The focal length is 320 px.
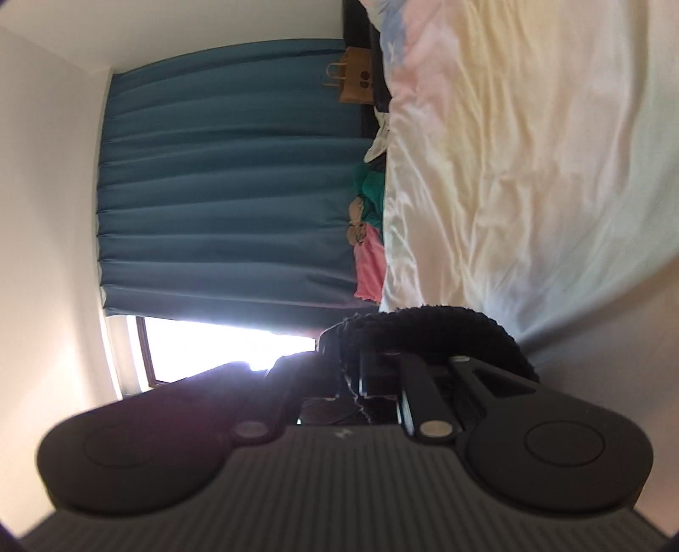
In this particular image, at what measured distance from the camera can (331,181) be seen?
1.742 meters

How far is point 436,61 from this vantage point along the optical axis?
390mm

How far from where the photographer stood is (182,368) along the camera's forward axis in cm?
206.5

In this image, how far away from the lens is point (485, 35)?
9.57 inches

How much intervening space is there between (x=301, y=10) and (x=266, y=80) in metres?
0.508

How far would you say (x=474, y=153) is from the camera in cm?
33.5

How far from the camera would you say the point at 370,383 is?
0.303 ft

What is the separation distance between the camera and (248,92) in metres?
1.648

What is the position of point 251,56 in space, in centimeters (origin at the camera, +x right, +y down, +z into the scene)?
(-59.4, -130.4, 160.5)

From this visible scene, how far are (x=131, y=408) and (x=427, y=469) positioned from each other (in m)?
0.064

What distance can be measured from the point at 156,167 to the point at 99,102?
78.8 cm

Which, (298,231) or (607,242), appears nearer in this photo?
(607,242)

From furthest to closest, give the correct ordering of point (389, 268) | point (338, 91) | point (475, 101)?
point (338, 91) > point (389, 268) > point (475, 101)

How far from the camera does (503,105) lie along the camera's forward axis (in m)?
0.255

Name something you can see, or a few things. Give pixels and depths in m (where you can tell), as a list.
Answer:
- paper bag [354,77]: 1.408 m
- black ribbed fabric [441,325]

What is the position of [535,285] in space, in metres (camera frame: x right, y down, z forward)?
(0.149, 0.016, 0.219)

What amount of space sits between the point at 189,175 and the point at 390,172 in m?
1.489

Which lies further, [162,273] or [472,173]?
[162,273]
